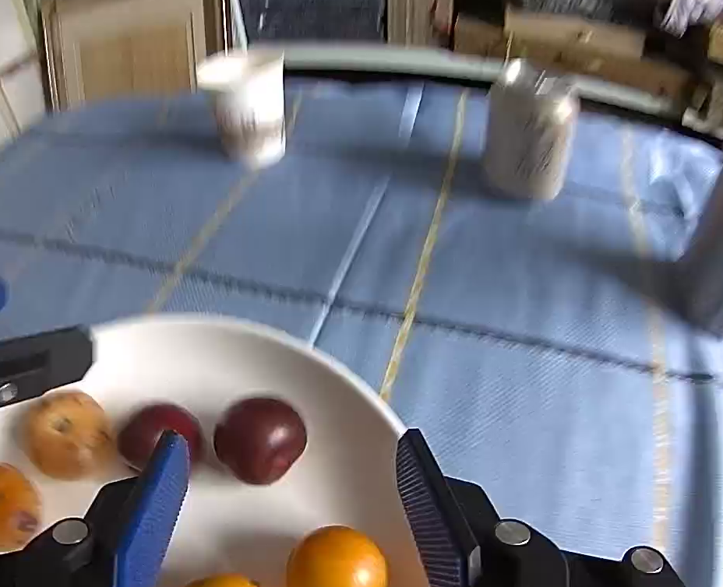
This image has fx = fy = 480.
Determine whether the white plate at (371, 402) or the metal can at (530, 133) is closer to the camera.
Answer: white plate
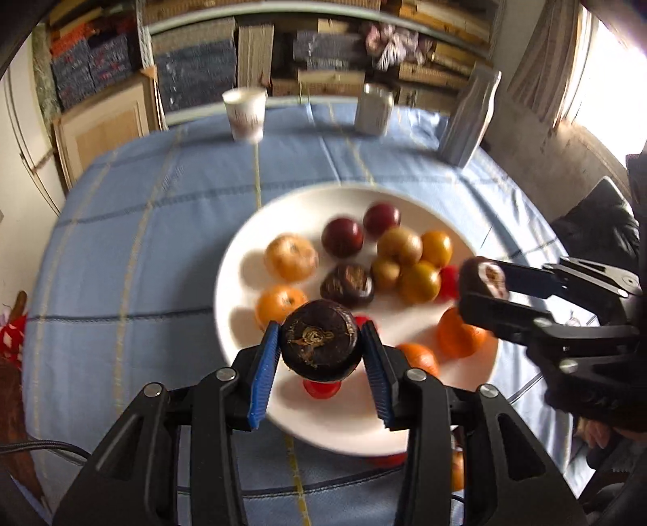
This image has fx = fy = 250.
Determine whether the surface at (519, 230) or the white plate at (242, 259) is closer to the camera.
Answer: white plate at (242, 259)
